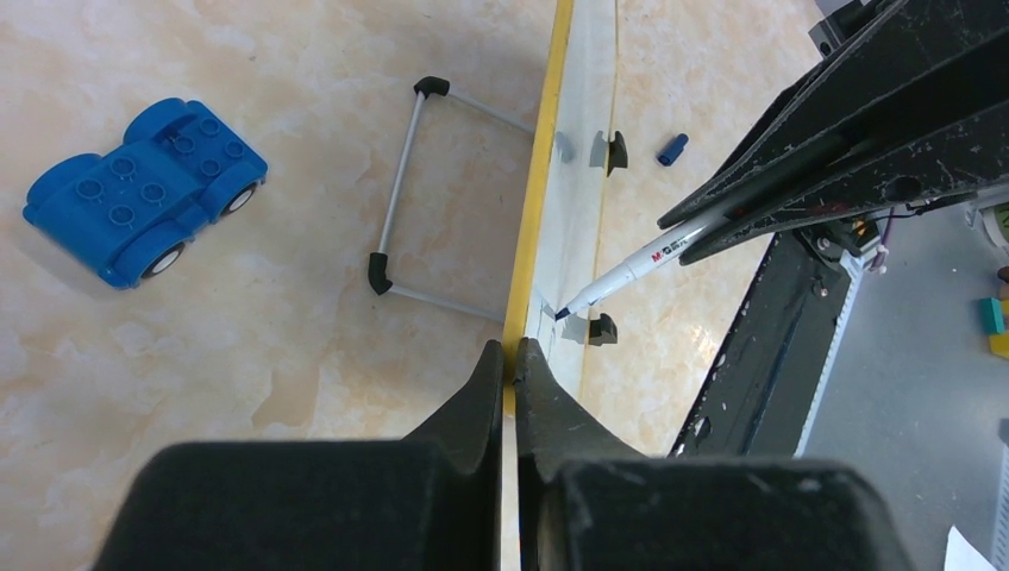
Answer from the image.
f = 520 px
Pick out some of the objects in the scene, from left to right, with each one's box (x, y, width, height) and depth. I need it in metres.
- blue toy car: [23, 99, 245, 190], 0.227 m
- blue pen cap: [657, 133, 32, 34], 0.460 m

